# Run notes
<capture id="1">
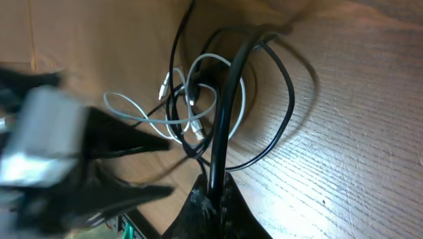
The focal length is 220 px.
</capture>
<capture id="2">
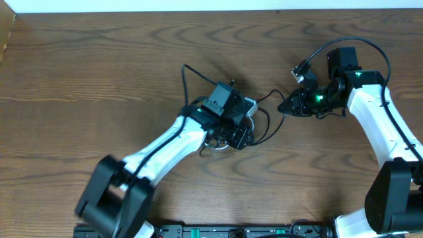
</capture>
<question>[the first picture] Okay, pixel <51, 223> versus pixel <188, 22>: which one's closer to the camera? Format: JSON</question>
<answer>{"result": "pixel <51, 223>"}</answer>
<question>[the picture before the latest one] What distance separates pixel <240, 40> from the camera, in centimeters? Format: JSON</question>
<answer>{"result_cm": 22.5}</answer>
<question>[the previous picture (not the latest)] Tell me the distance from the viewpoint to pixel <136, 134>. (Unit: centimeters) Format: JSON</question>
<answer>{"result_cm": 19.4}</answer>
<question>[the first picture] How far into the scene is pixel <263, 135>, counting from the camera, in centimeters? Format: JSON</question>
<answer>{"result_cm": 22.6}</answer>
